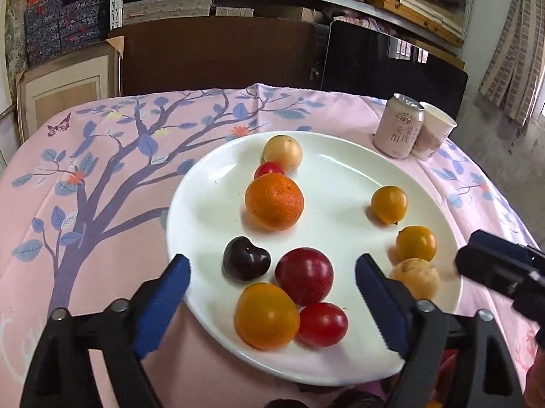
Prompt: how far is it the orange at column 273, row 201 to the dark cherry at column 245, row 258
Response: approximately 4.8 cm

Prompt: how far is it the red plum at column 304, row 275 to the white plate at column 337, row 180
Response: approximately 14.8 cm

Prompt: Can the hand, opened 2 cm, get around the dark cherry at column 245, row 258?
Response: no

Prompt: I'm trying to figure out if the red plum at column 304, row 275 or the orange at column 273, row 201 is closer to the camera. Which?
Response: the red plum

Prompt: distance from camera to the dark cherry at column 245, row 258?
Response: approximately 14.9 cm

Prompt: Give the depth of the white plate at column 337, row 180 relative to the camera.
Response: approximately 25.8 cm

